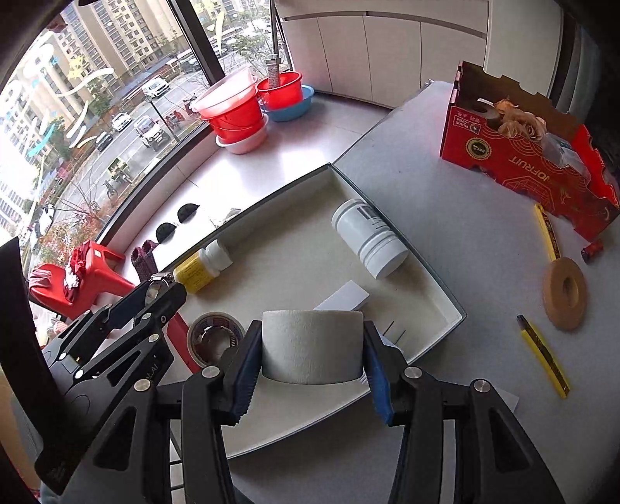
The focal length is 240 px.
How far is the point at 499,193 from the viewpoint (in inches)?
9.07

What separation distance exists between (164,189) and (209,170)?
30.2 cm

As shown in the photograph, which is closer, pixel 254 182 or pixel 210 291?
pixel 210 291

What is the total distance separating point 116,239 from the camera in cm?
105.6

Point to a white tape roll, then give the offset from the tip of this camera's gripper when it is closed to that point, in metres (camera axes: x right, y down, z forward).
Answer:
(312, 343), offset (-0.001, -0.006, -0.040)

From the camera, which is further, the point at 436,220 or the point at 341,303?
the point at 436,220

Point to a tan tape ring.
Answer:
[564, 292]

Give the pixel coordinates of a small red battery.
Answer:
[593, 250]

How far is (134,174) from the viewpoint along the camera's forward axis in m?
1.07

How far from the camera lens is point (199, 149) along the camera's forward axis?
1213 millimetres

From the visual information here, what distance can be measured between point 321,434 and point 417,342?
0.12m

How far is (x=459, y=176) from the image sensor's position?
0.828 ft

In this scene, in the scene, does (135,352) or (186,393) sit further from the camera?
(135,352)

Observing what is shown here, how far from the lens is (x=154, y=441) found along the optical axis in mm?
43

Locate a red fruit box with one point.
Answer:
(523, 155)

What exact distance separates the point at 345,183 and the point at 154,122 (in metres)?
1.46

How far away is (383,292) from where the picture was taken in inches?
8.31

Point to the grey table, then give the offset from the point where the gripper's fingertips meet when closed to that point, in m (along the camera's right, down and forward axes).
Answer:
(465, 240), offset (0.163, -0.063, 0.089)

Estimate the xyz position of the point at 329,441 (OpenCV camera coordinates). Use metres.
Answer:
(0.015, 0.155, 0.169)

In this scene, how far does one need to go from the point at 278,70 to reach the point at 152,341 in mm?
1493

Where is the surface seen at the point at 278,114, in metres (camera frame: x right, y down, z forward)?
(-0.206, -0.894, 1.202)

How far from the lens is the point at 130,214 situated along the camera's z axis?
107.0 cm
